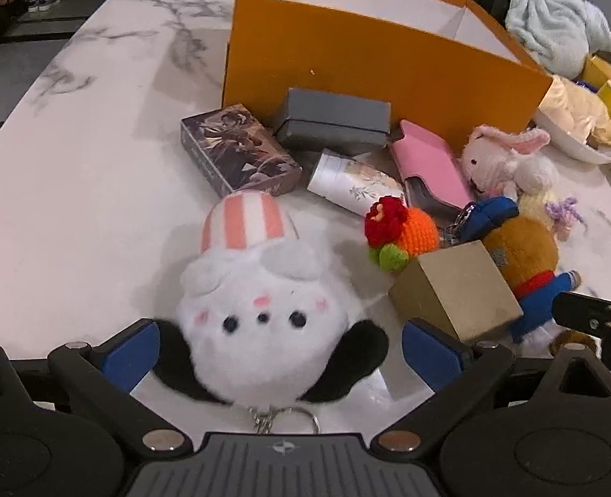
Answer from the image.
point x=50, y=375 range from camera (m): 0.080
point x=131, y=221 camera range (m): 0.243
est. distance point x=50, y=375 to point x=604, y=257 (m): 0.481
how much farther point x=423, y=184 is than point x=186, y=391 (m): 0.105
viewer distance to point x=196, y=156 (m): 0.274
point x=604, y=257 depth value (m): 0.356
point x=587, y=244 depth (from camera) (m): 0.359
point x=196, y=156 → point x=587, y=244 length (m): 0.399
